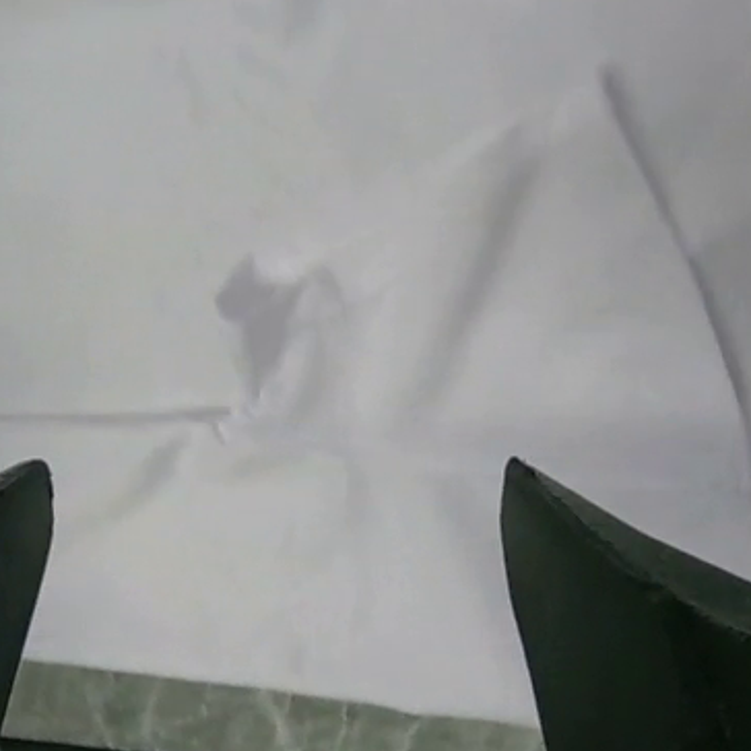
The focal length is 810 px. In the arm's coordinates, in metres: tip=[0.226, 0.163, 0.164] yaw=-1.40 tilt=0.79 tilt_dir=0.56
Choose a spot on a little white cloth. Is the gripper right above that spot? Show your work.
Little white cloth: at (258, 543)
Spot straight below the gripper: (448, 374)
Error right in the image ≈ -0.075 m
Error up in the image ≈ -0.072 m
Image right, in the arm's axes = (cos(yaw), sin(yaw)) = (cos(-1.40), sin(-1.40)) = (0.170, -0.985)
Image up, in the arm's axes = (-sin(yaw), cos(yaw)) = (0.985, 0.170)
Move = error right × image right + error up × image up = -0.075 × (0.170, -0.985) + (-0.072) × (0.985, 0.170) = (-0.084, 0.062) m
Goal = tip + move = (0.226, 0.163) + (-0.084, 0.062) = (0.142, 0.225) m
Length of the move = √((-0.084)² + 0.062²) = 0.104 m
Lined up (within 0.02 m)? 0.104 ≥ 0.02, so no
